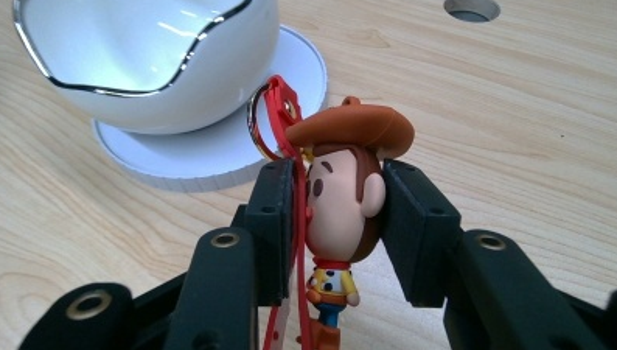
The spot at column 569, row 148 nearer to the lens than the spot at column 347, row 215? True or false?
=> false
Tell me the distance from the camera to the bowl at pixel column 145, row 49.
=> Roughly 9.2 in from the viewpoint.
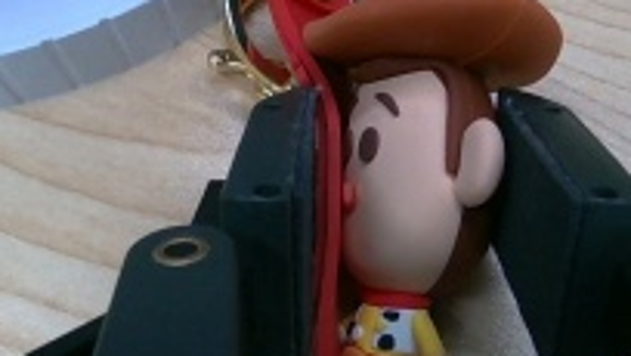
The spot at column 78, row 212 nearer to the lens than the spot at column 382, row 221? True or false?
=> false
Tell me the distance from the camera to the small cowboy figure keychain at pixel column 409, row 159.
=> Roughly 3.6 in from the viewpoint.
